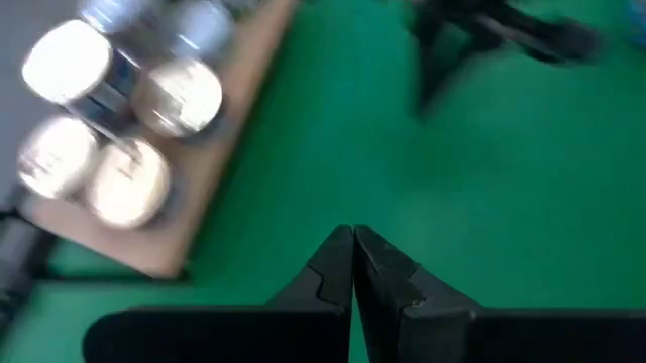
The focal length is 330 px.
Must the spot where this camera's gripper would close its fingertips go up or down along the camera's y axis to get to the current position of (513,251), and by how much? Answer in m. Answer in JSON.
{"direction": "down", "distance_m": 0.045}

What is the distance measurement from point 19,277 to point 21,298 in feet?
0.092

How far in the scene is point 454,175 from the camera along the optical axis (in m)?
0.342

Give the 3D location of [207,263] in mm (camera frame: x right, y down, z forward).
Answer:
(-133, 90, 368)

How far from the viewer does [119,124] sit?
347 millimetres

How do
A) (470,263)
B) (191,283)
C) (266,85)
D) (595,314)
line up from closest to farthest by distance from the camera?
(595,314) < (470,263) < (191,283) < (266,85)

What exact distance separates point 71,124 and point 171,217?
12.5 cm

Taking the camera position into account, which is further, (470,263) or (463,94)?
(463,94)

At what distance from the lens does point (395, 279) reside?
0.223 ft

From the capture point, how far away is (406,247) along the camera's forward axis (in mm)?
331

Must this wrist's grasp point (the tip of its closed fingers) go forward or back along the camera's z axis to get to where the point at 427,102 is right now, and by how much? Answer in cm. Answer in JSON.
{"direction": "forward", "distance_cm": 15.9}

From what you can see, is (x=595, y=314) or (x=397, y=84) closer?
(x=595, y=314)

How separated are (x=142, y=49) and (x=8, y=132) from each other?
0.336 meters

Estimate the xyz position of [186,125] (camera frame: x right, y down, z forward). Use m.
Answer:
(-0.140, -0.059, 0.328)

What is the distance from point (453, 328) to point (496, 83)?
1.275ft

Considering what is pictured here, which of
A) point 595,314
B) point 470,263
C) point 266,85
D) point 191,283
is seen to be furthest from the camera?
point 266,85

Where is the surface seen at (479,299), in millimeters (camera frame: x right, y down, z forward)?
(144, 108, 303)

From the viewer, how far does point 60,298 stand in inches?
15.44

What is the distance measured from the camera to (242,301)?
13.67 inches

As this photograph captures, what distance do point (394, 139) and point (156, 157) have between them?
0.251 metres

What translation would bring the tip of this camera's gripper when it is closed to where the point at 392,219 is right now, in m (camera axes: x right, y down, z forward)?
(0.060, 0.018, 0.232)

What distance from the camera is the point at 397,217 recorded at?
341mm

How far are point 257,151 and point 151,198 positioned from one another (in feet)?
0.432

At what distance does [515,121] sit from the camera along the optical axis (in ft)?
1.134

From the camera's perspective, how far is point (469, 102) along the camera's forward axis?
0.362 metres

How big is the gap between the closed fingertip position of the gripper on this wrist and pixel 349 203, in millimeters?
247

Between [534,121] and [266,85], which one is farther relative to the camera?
[266,85]
